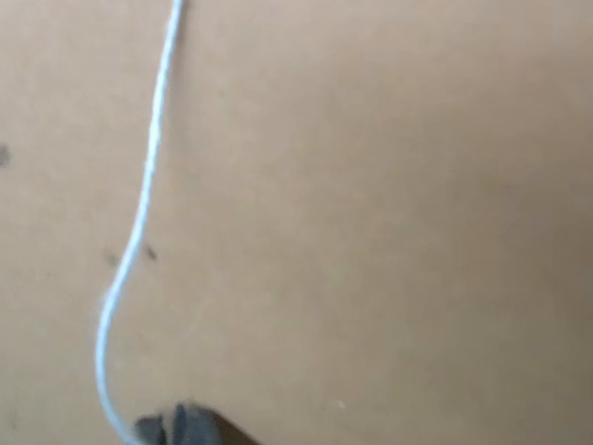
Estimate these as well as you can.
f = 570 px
How far is the spot at pixel [152, 222] from where the picture was taken?
(1) 141 mm (2) 241 mm (3) 412 mm (4) 82 mm
(4) 82 mm
Estimate the distance between the camera and the spot at pixel [172, 345].
(1) 131 mm (2) 91 mm (3) 64 mm (4) 187 mm
(2) 91 mm
how far is it the spot at pixel [152, 222] to the spot at pixel [34, 72]
(1) 28 mm (2) 47 mm
(1) 28 mm
how far between the spot at pixel [109, 104] and the spot at pixel [263, 249]
(1) 29 mm (2) 60 mm
(1) 29 mm
How distant is the spot at pixel [489, 77] from the spot at pixel [172, 345]?
(1) 182 mm (2) 59 mm (3) 33 mm (4) 103 mm
(2) 59 mm
What's the distance to the spot at pixel [86, 79] from the camera position?
(1) 75 mm (2) 139 mm
(1) 75 mm
Distance of the spot at pixel [489, 77] from the lens?
(1) 29 mm (2) 61 mm
(2) 61 mm
